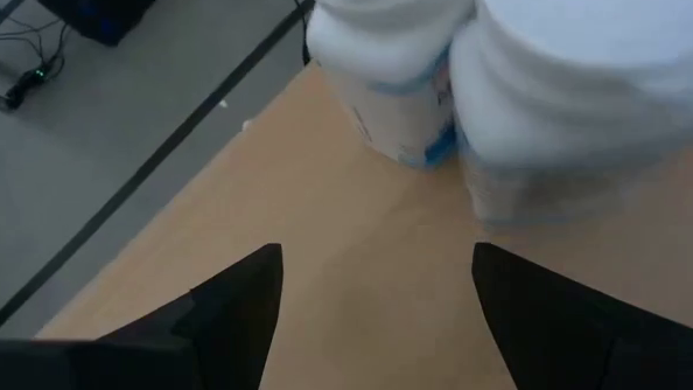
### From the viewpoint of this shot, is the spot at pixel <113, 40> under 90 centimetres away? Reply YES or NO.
NO

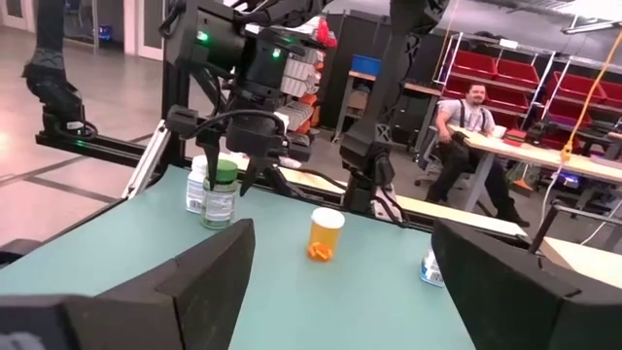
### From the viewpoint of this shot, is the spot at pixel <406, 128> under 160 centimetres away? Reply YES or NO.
NO

